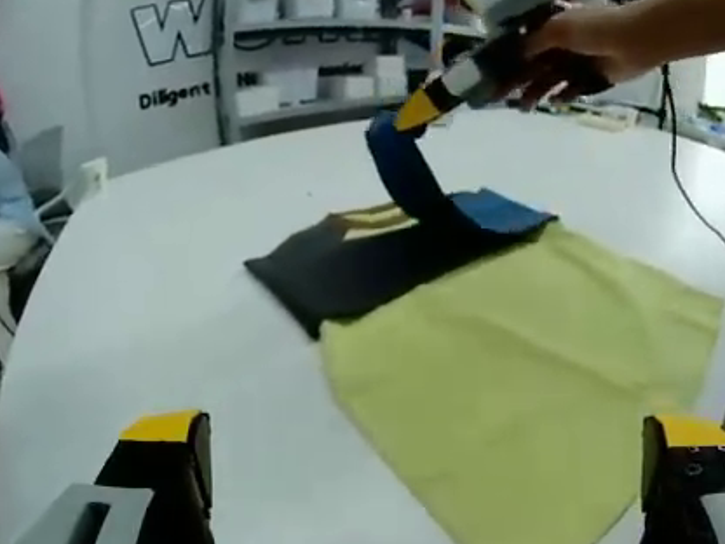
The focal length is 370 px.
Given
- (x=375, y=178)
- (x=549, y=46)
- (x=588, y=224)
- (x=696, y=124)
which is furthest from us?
(x=696, y=124)

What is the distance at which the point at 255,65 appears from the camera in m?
2.328

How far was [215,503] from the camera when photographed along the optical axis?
174 mm

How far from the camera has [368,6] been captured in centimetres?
196.9

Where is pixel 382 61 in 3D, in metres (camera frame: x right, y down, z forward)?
(0.087, -1.456, 2.290)

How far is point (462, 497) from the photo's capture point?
169 millimetres

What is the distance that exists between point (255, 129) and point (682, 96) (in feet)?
18.186

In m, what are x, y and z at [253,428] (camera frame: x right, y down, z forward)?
(-0.075, 0.101, 0.222)

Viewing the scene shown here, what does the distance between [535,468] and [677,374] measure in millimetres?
152

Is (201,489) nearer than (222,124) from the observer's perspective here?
Yes

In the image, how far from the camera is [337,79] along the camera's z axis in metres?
2.377

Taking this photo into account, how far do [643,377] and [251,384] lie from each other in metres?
0.293

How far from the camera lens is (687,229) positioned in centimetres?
40.6

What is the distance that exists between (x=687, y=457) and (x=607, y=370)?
0.650 feet

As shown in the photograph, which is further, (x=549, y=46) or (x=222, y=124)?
(x=222, y=124)

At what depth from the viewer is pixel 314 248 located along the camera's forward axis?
40.9cm

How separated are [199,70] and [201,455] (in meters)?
2.740

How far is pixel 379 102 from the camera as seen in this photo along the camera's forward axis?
2364mm

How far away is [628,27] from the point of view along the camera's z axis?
0.564ft

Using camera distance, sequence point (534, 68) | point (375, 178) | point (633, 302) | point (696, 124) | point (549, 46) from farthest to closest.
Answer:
point (696, 124) > point (375, 178) > point (633, 302) > point (534, 68) > point (549, 46)

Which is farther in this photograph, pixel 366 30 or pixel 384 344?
pixel 366 30

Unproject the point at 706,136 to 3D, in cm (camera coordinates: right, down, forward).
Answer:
(282.0, -113.6, 192.7)

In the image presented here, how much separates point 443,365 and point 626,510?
0.162m
